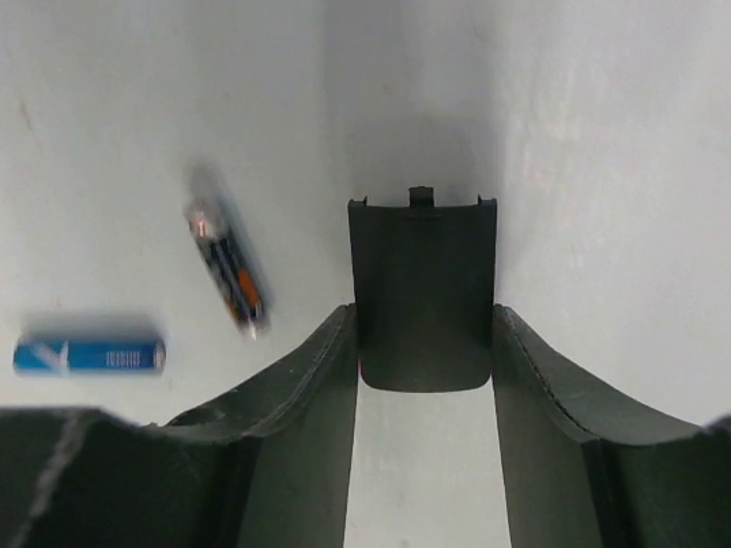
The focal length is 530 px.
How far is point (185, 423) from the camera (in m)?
0.07
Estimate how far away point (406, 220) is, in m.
0.13
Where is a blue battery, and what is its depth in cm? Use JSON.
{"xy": [38, 355], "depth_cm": 16.2}
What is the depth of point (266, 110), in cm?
13.6
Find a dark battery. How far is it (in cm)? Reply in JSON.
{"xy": [208, 225], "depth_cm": 14.2}
